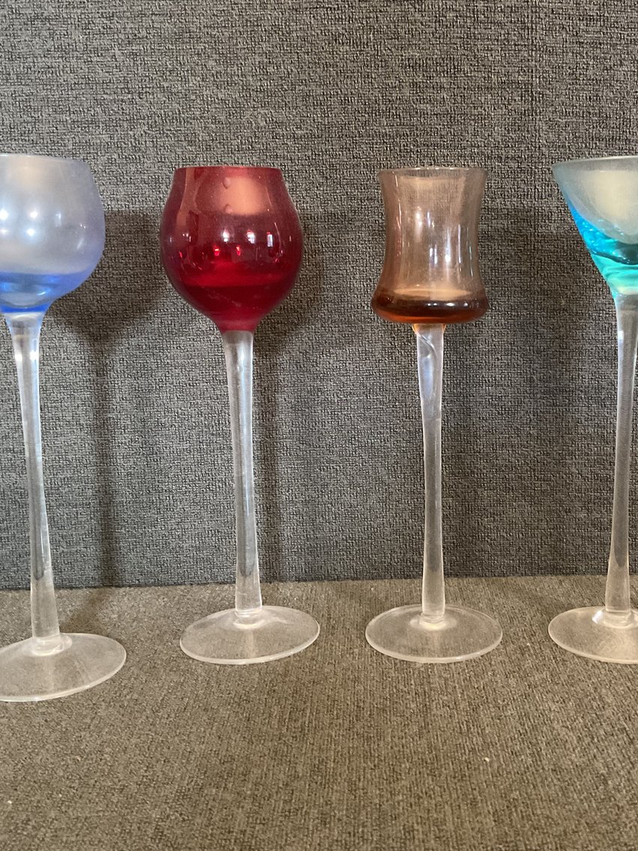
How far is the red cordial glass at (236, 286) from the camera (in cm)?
41.9
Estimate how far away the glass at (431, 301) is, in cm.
41.9
